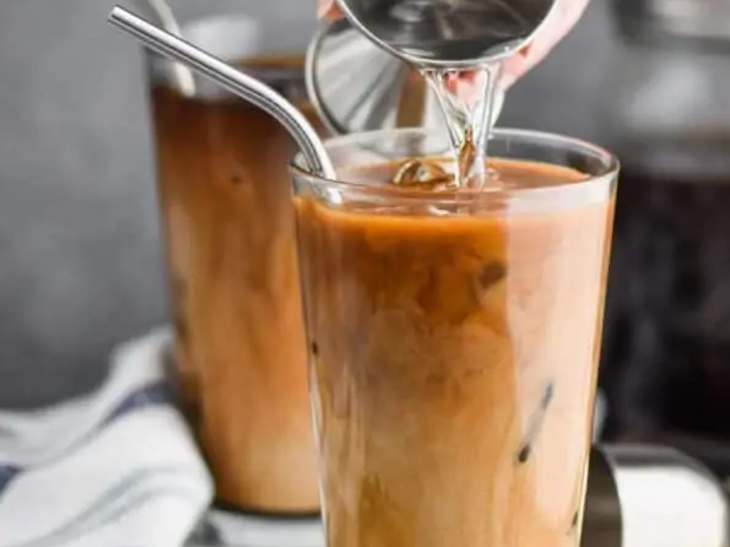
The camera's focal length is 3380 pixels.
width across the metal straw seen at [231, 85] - 6 millimetres
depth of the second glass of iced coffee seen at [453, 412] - 862 millimetres
